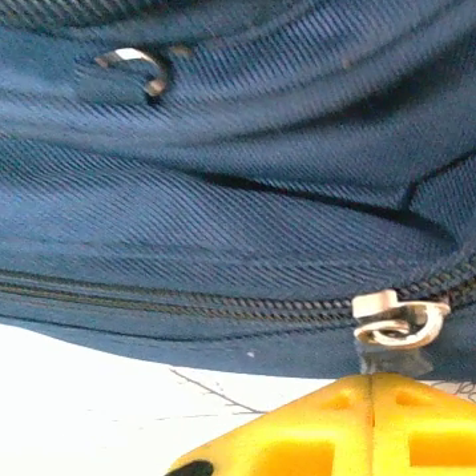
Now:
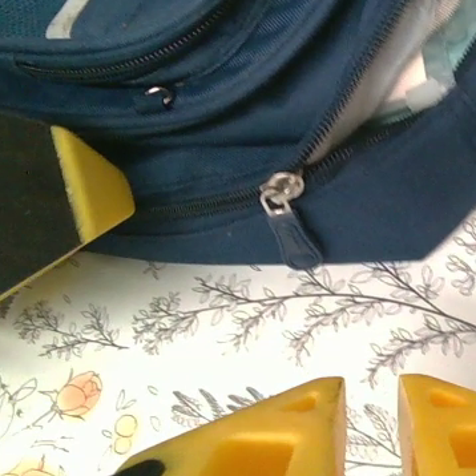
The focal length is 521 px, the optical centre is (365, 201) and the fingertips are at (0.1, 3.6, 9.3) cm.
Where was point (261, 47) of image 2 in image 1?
[381, 5]
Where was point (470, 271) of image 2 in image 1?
out of view
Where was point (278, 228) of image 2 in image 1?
[374, 355]
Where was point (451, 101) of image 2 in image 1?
out of view
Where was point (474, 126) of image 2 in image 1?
out of view
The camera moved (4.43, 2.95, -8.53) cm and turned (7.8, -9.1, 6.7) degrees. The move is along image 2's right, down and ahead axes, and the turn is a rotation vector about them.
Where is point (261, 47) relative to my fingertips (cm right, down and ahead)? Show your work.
In image 1: (381, 5)
Lens distortion: small
Without the rotation = (381, 5) rotated by (-7.8, 9.1, -6.7) degrees = (444, 75)
Disparity in x = 444 - 261 = 183 px
Pixels from centre = 444 - 365 = 79 px
Depth = (focal length * move right - pixels from centre * move ahead) / disparity = (521 * 4.43 - 79 * (-8.53)) / 183 = (2308.03 - (-673.87)) / 183 = 2981.9 / 183 = 16.3 cm
Right of the camera = (x - centre x) * depth / focal length = (261 - 365) * 16.3 / 521 = -3.3 cm
Down from the camera = (y - centre y) * depth / focal length = (47 - 201) * 16.3 / 521 = -4.8 cm
Offset = (right, down, depth) - fingertips = (-3.3, -4.8, 16.3) - (0.1, 3.6, 9.3) = (-3.4, -8.4, 7.0) cm
If I closed now, would that point be between the fingertips? no
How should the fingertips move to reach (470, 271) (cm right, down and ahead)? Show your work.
In image 1: out of view, so can't triangulate
Depth by eye: about 18.9 cm
Right of the camera = (x - centre x) * depth / focal length = (470 - 365) * 18.9 / 521 = 3.8 cm
Down from the camera = (y - centre y) * depth / focal length = (271 - 201) * 18.9 / 521 = 2.5 cm
Offset = (right, down, depth) - fingertips = (3.8, 2.5, 18.9) - (0.1, 3.6, 9.3) = (3.7, -1.1, 9.6) cm
If I closed now, would that point be between the fingertips? no
